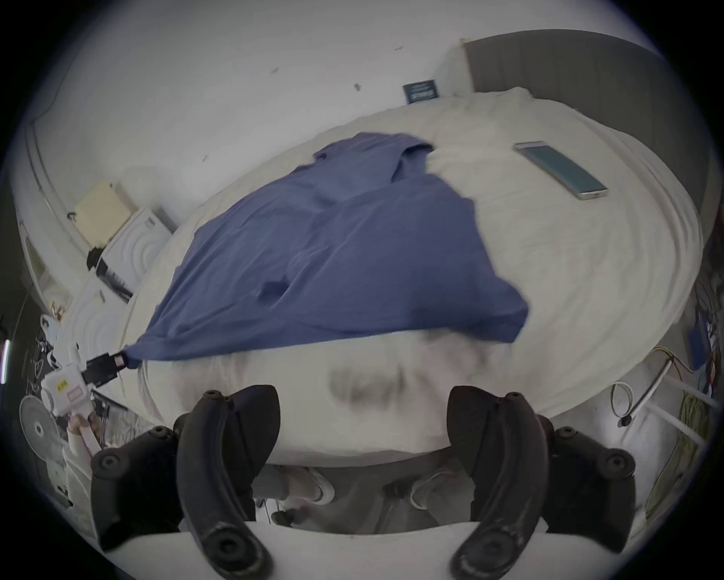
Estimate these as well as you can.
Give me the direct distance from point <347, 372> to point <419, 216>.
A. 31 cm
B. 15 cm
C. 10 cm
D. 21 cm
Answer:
B
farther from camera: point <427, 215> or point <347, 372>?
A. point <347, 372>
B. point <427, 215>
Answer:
B
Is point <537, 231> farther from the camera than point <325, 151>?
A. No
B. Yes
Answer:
A
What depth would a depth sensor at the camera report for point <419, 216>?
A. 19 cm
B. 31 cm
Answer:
A
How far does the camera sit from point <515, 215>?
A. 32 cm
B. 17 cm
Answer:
B
